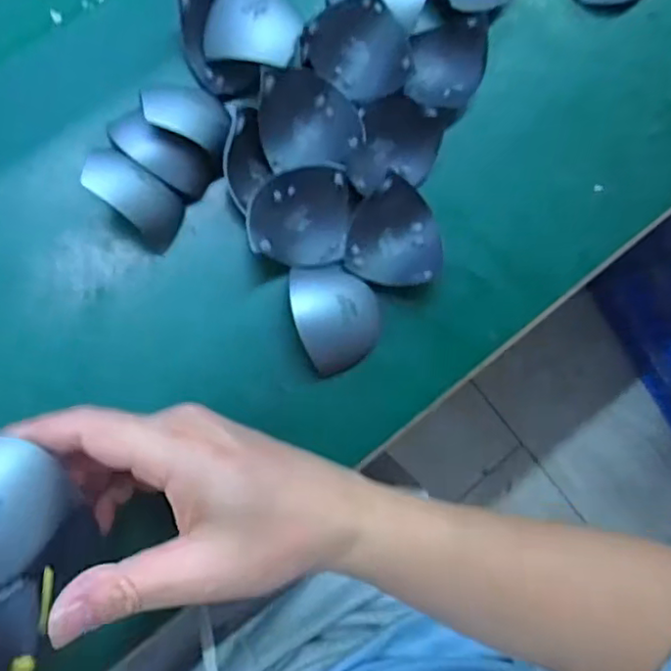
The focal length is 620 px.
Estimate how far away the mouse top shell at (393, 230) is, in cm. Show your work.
Opposite edges: (393, 174), (393, 287)
Actual size ≈ 6.5 cm
Size in the image = 287 − 174 = 113 px
Depth = focal length × actual size ÷ size in the image = 620 × 6.5 ÷ 113 = 35.7 cm
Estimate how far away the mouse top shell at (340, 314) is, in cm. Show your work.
Opposite edges: (334, 265), (334, 374)
Actual size ≈ 6.1 cm
Size in the image = 374 − 265 = 109 px
Depth = focal length × actual size ÷ size in the image = 620 × 6.1 ÷ 109 = 34.7 cm
